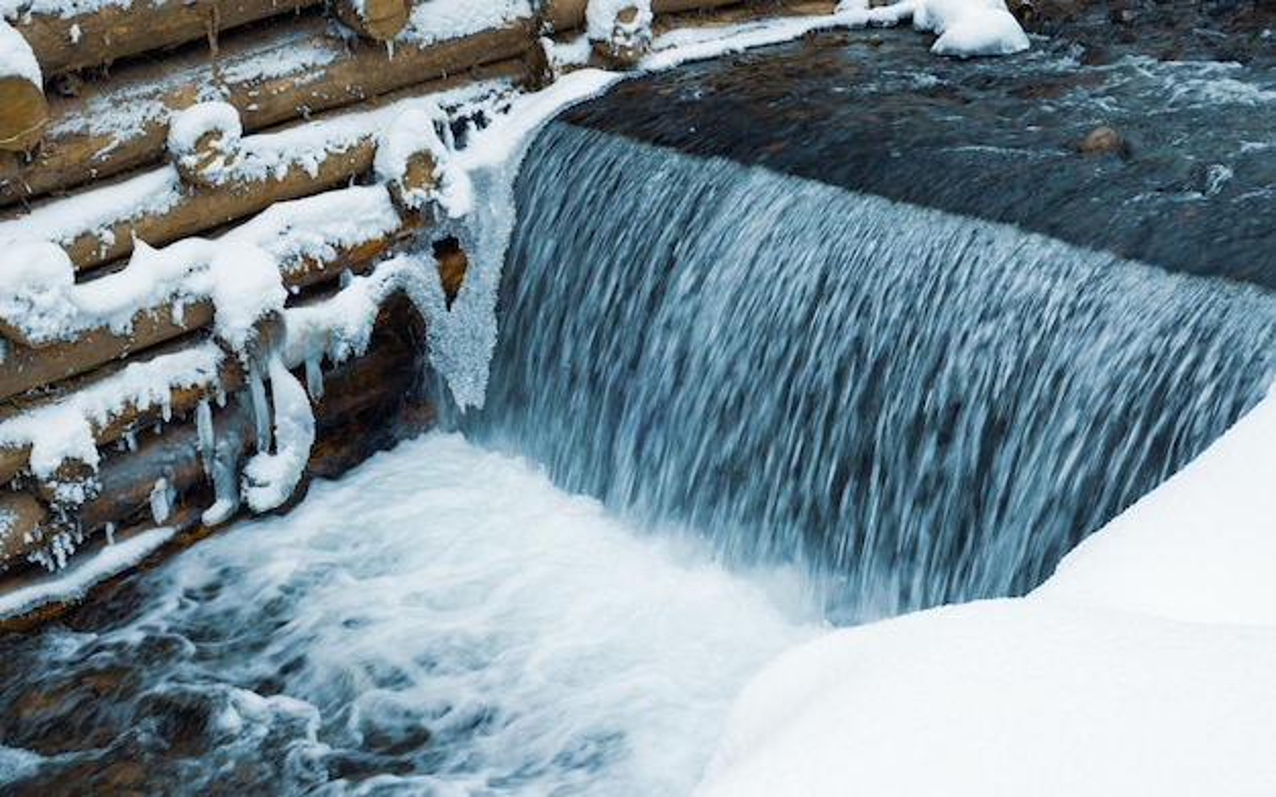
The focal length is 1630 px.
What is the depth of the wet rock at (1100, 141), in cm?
568.4
